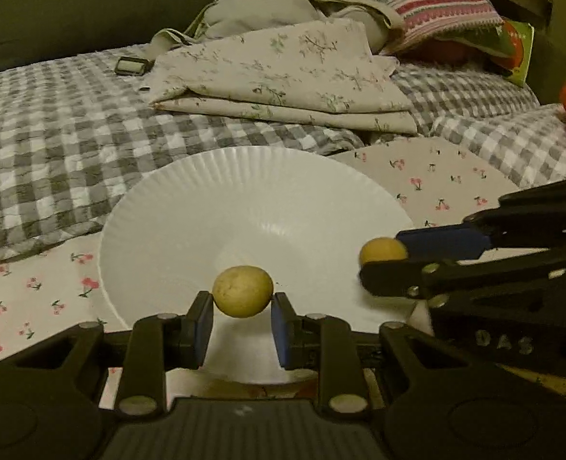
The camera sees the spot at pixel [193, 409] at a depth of 5.9cm.
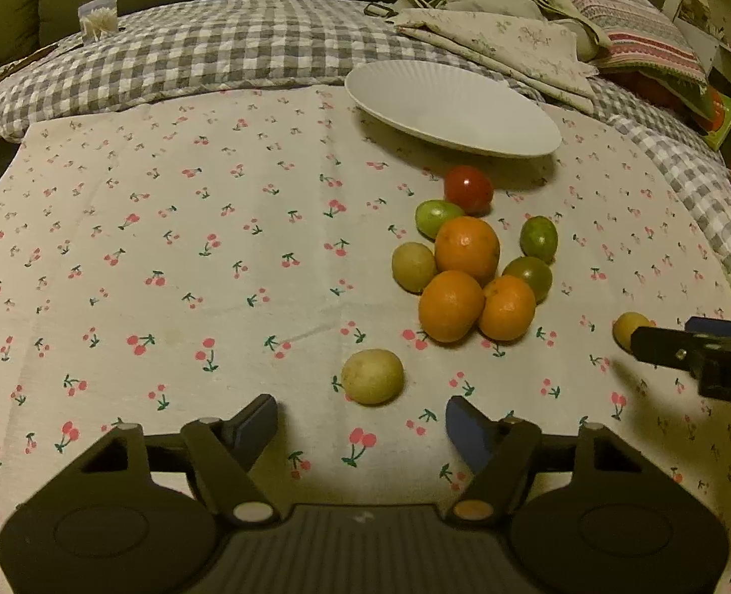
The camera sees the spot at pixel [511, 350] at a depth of 19.5cm.
